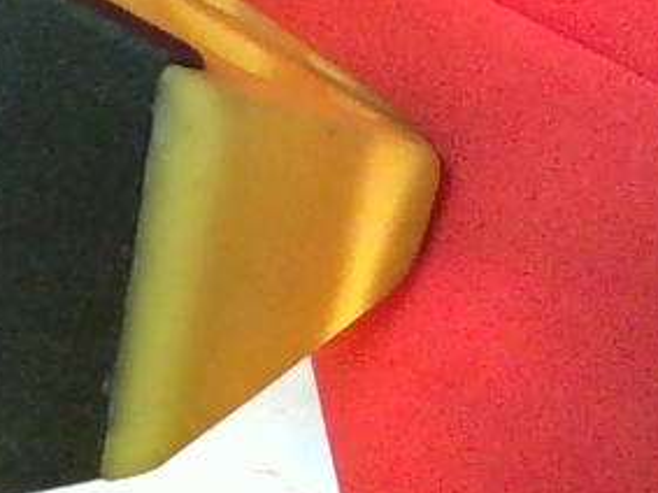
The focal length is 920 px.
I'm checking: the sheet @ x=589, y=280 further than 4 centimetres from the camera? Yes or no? yes
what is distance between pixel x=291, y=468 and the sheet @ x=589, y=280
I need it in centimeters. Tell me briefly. Roughly 4.7 centimetres.
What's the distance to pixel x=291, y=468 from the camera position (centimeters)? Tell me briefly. 11.6 centimetres.
